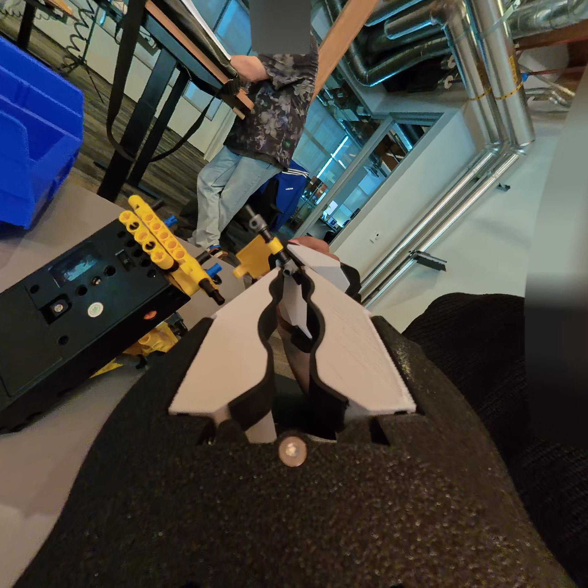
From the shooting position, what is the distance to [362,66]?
120.51 inches

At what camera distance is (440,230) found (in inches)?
101.26

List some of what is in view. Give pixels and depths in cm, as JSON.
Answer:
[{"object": "grey desk", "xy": [47, 477], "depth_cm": 12.1}, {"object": "thin black axle rod", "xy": [265, 234], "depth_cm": 14.6}]

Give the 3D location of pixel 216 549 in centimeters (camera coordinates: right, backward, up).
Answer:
(-1.3, -4.0, -4.1)

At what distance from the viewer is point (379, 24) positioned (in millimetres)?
2695

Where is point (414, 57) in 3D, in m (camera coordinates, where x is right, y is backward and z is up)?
(1.241, -2.547, 2.443)

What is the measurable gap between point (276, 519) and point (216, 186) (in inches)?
74.94

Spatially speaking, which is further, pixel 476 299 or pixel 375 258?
pixel 375 258

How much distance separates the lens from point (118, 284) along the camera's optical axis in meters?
0.124

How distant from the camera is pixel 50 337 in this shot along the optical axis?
11.6cm

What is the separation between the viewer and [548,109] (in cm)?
231.9

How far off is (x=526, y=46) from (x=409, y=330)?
9.676 ft

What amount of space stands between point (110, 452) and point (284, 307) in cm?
13.4

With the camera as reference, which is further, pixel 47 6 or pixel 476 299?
pixel 47 6

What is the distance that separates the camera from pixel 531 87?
228.1 cm

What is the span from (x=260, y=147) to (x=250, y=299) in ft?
5.540

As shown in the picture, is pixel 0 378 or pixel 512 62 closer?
pixel 0 378

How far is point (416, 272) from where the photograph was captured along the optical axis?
2.761m
